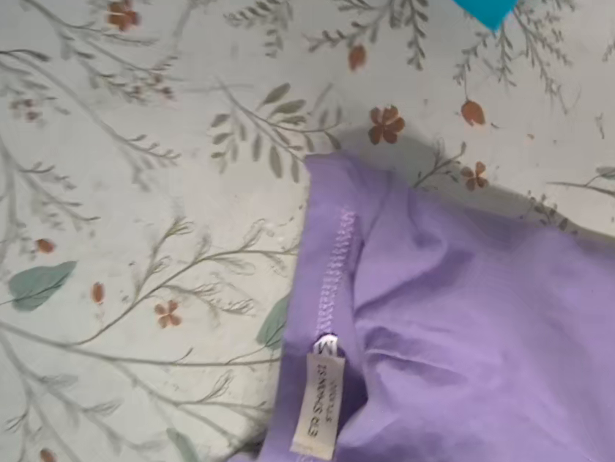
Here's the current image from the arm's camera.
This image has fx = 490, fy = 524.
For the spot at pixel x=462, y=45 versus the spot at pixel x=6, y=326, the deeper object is the spot at pixel x=6, y=326.
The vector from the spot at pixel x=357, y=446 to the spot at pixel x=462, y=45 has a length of 16.5 cm.
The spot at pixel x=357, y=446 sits 19.7 cm from the camera.
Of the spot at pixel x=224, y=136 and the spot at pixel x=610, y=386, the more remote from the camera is the spot at pixel x=224, y=136.
